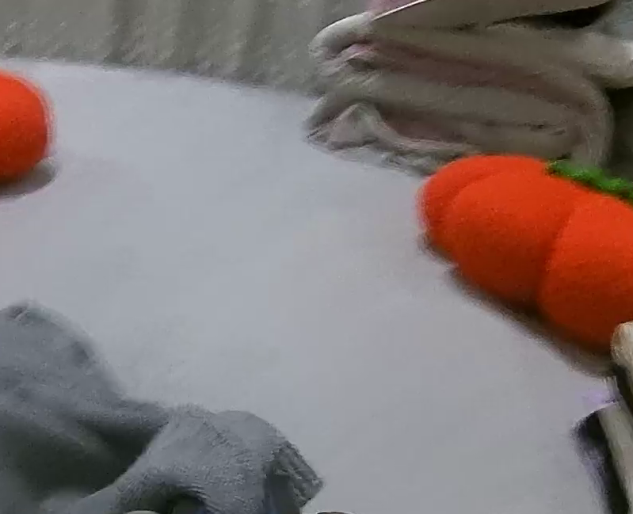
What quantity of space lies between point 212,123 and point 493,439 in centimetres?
77.1

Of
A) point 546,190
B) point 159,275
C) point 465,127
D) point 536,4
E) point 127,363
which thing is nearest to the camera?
point 127,363

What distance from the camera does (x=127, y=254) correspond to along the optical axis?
49.1 cm

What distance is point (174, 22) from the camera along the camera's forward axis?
2.271 m

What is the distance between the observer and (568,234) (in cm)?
49.0

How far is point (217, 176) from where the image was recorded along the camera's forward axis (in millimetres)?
727

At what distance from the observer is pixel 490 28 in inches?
35.02

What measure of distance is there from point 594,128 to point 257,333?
77.5 centimetres

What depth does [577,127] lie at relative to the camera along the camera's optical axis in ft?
3.028

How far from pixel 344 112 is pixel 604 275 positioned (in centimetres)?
61.6

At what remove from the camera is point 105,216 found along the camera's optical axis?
554mm

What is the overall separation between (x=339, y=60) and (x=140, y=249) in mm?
578

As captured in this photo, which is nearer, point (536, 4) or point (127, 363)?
point (127, 363)

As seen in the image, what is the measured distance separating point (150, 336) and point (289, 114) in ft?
2.918

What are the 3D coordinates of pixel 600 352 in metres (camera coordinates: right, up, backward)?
(0.271, -0.080, -0.508)

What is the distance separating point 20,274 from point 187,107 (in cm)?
72.2

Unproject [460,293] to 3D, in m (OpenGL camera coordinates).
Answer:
(0.139, -0.032, -0.556)

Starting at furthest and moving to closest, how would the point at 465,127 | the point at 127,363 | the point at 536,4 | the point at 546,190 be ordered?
the point at 465,127 → the point at 536,4 → the point at 546,190 → the point at 127,363

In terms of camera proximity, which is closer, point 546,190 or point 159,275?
point 159,275

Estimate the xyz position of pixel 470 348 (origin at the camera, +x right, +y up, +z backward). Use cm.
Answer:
(12.6, -7.1, -46.5)

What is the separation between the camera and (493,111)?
0.945 m

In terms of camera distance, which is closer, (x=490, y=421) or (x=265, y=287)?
(x=490, y=421)

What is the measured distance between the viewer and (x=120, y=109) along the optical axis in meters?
0.981
